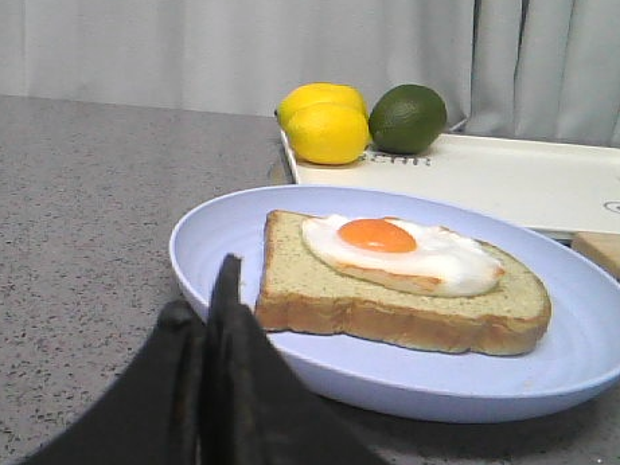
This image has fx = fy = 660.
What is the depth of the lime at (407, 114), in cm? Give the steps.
Real size ≈ 6.7 cm
Endpoints: (407, 85), (407, 153)
Size in pixels = 153 - 85 = 68 px
Depth = focal length * real size / size in pixels = 660 * 6.7 / 68 = 65.0 cm
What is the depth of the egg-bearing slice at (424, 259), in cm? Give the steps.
Real size ≈ 9.9 cm
Endpoints: (302, 236), (502, 274)
Size in pixels = sqrt((502 - 302)^2 + (274 - 236)^2) = 204 px
Depth = focal length * real size / size in pixels = 660 * 9.9 / 204 = 32.0 cm
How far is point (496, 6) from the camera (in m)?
0.737
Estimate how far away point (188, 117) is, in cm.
75.3
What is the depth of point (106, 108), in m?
0.764
